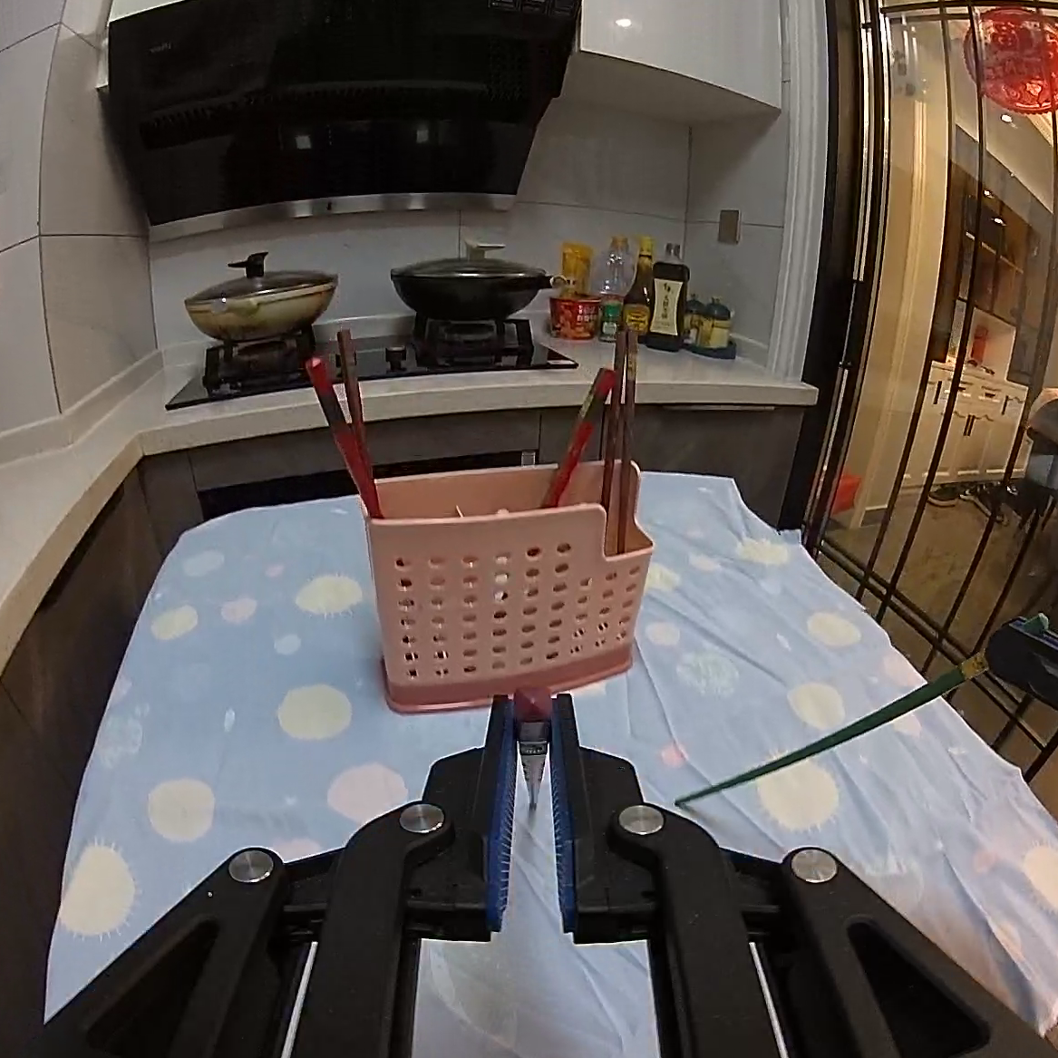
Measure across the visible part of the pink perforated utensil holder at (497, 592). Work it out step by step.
Real size ≈ 17.8 cm
Edges: (376, 598), (647, 571)
Size in pixels = √((647 − 376)² + (598 − 571)²) = 272 px
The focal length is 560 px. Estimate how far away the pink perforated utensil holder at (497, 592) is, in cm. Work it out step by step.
Distance = focal length × real size ÷ size in pixels = 560 × 17.8 ÷ 272 = 36.6 cm
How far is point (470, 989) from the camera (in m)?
0.21
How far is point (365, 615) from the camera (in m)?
0.45
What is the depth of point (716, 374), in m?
1.07
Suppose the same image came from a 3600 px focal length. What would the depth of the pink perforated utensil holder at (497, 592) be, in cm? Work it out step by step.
Distance = focal length × real size ÷ size in pixels = 3600 × 17.8 ÷ 272 = 235.6 cm
